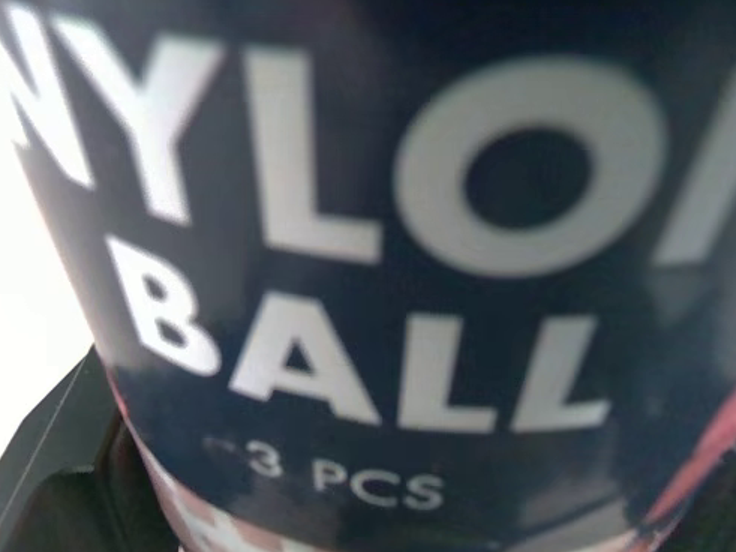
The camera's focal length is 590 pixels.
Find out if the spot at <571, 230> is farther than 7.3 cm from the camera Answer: No.
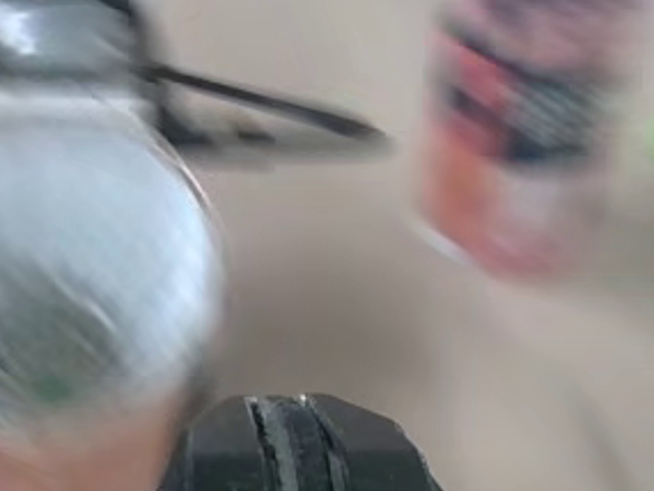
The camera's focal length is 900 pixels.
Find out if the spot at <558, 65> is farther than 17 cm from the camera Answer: Yes.
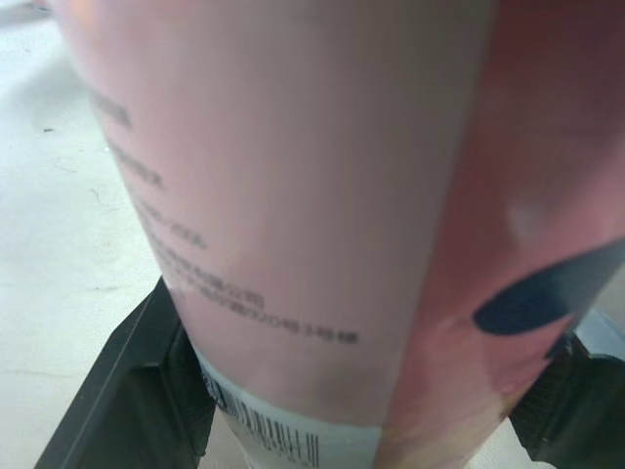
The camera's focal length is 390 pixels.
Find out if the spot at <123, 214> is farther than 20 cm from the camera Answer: No.
